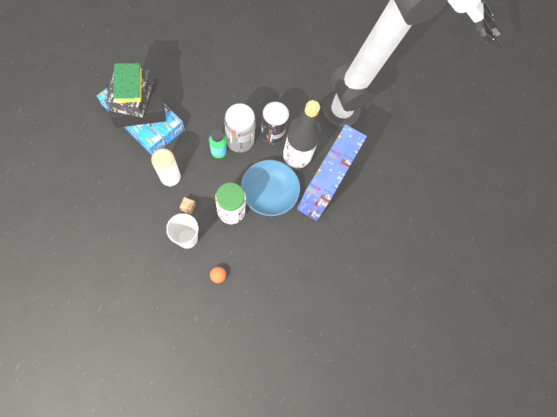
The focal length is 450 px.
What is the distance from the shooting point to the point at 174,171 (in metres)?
1.11

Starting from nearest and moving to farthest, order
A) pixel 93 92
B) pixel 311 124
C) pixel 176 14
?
pixel 311 124, pixel 93 92, pixel 176 14

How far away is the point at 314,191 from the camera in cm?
104.0

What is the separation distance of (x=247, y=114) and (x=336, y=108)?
25.9 centimetres

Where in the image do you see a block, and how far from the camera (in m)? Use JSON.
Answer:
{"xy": [187, 205], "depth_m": 1.147}

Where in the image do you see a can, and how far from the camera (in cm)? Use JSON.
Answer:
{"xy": [166, 167], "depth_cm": 106.2}

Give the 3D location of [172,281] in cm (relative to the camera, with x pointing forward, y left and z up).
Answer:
(112.2, 26.1, -18.1)

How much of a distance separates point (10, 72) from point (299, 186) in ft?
2.79

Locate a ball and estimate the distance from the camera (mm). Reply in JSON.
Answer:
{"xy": [217, 275], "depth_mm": 1097}

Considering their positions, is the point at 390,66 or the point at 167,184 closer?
the point at 167,184

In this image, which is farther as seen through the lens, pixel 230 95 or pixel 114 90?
pixel 230 95

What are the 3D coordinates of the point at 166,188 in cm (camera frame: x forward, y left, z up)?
(118.5, 29.4, 5.2)

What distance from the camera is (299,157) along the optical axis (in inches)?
43.92

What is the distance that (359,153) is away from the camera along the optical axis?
1.26 meters

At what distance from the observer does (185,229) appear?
115.1cm

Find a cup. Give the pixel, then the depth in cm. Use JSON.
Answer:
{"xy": [182, 230], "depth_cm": 115.2}

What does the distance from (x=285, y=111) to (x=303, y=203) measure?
0.765 feet

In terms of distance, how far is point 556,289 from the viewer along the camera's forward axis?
3.934 feet

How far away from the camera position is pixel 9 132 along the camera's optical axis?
1.19 meters

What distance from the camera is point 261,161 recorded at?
1.19 m

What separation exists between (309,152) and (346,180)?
0.604 feet
